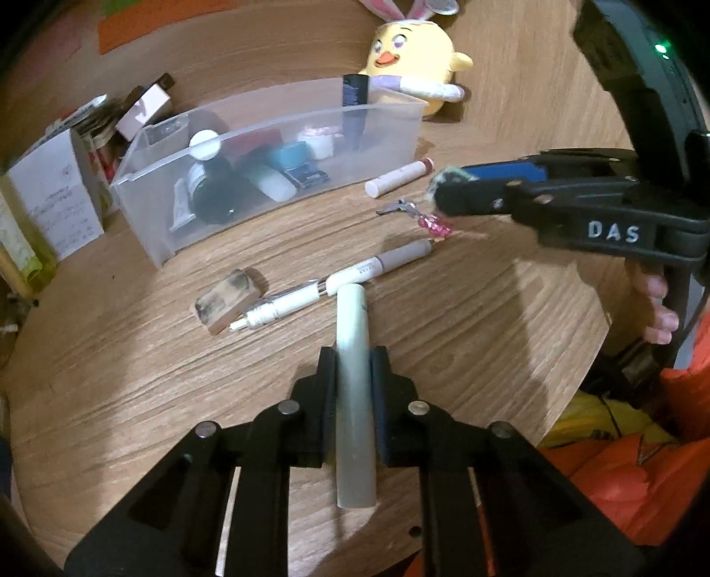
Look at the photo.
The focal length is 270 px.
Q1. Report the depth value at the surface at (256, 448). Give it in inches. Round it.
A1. Around 2 in

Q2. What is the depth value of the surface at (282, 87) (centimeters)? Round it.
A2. Around 25 cm

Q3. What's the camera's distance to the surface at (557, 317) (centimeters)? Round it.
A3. Around 15 cm

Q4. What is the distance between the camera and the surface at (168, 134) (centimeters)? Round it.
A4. Around 21 cm

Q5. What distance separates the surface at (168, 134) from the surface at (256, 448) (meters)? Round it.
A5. Around 0.32 m

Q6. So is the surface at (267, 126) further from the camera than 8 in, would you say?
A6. No

